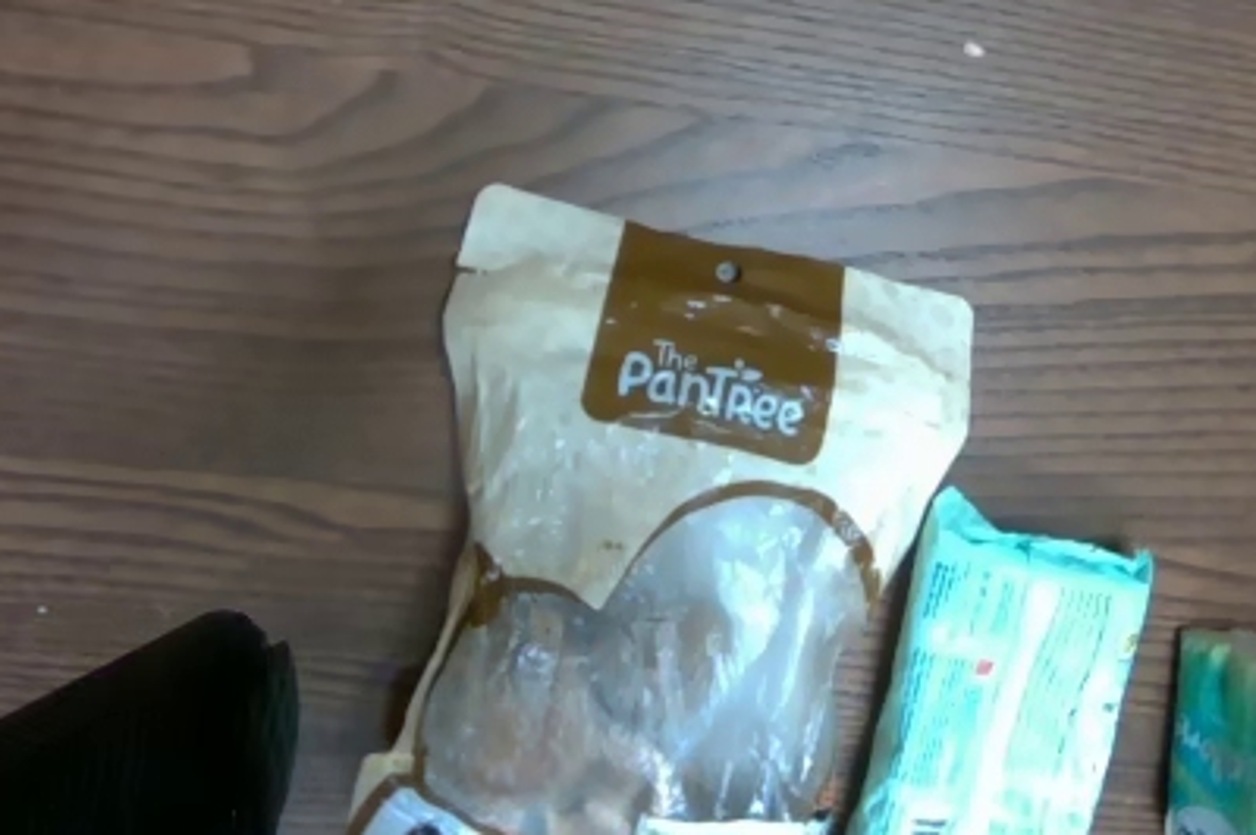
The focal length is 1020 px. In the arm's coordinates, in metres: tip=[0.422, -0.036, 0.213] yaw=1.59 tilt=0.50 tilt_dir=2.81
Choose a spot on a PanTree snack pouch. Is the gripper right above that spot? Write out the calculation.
PanTree snack pouch: at (717, 390)
Going straight down, the gripper lands at: (636, 446)
Offset right in the image ≈ 0.022 m
Offset up in the image ≈ 0.015 m
Image right, in the arm's axes = (cos(yaw), sin(yaw)) = (cos(1.59), sin(1.59)) = (-0.019, 1.000)
Image up, in the arm's axes = (-sin(yaw), cos(yaw)) = (-1.000, -0.019)
Move = offset right · image right + offset up · image up = 0.022 · (-0.019, 1.000) + 0.015 · (-1.000, -0.019) = (-0.015, 0.022) m
Goal = tip + move = (0.422, -0.036) + (-0.015, 0.022) = (0.407, -0.014) m
Length of the move = √((-0.015)² + 0.022²) = 0.027 m
Lined up (within 0.02 m)? 0.027 ≥ 0.02, so no
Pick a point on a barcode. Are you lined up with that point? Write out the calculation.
Barcode: at (927, 830)
Going straight down, the gripper lands at: (636, 446)
Offset right in the image ≈ 0.088 m
Offset up in the image ≈ -0.118 m
Image right, in the arm's axes = (cos(yaw), sin(yaw)) = (cos(1.59), sin(1.59)) = (-0.019, 1.000)
Image up, in the arm's axes = (-sin(yaw), cos(yaw)) = (-1.000, -0.019)
Move = offset right · image right + offset up · image up = 0.088 · (-0.019, 1.000) + (-0.118) · (-1.000, -0.019) = (0.116, 0.090) m
Goal = tip + move = (0.422, -0.036) + (0.116, 0.090) = (0.538, 0.054) m
Length of the move = √(0.116² + 0.090²) = 0.147 m
Lined up (within 0.02 m)? 0.147 ≥ 0.02, so no
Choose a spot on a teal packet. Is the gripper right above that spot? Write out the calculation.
Teal packet: at (996, 726)
Going straight down, the gripper lands at: (636, 446)
Offset right in the image ≈ 0.109 m
Offset up in the image ≈ -0.087 m
Image right, in the arm's axes = (cos(yaw), sin(yaw)) = (cos(1.59), sin(1.59)) = (-0.019, 1.000)
Image up, in the arm's axes = (-sin(yaw), cos(yaw)) = (-1.000, -0.019)
Move = offset right · image right + offset up · image up = 0.109 · (-0.019, 1.000) + (-0.087) · (-1.000, -0.019) = (0.085, 0.111) m
Goal = tip + move = (0.422, -0.036) + (0.085, 0.111) = (0.507, 0.075) m
Length of the move = √(0.085² + 0.111²) = 0.140 m
Lined up (within 0.02 m)? 0.140 ≥ 0.02, so no
